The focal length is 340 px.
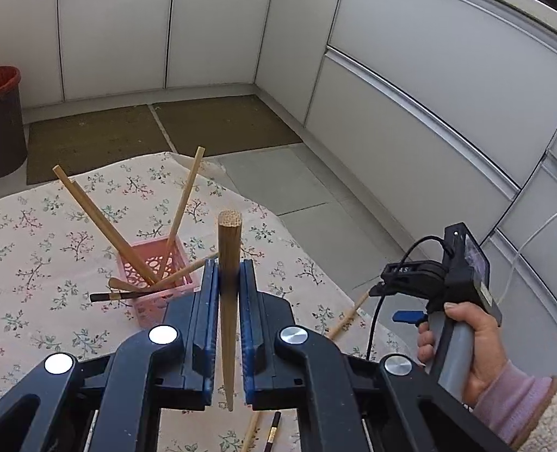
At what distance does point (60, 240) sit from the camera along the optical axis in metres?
0.433

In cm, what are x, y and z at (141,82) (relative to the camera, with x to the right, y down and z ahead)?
(-51.6, -54.8, 112.3)

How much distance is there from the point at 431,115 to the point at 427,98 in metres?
0.043

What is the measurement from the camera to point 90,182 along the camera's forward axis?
515 millimetres

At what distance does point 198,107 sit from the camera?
129.7 cm

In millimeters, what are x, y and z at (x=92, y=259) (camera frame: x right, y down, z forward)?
(-268, 56, 434)

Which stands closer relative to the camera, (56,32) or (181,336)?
(181,336)

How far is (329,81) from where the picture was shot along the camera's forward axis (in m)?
1.015

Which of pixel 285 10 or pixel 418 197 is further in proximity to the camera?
pixel 285 10

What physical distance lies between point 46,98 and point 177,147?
0.546 metres

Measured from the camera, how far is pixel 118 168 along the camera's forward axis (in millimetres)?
553

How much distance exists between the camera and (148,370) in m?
0.065

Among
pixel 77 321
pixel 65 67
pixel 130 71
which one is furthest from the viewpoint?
pixel 130 71

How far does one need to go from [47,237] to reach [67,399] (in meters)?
0.488

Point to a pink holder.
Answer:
[155, 279]

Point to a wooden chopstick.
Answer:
(230,268)

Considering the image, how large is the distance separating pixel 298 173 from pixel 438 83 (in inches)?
22.68

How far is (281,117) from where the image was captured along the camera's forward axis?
4.472ft

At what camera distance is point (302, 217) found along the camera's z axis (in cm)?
100.2
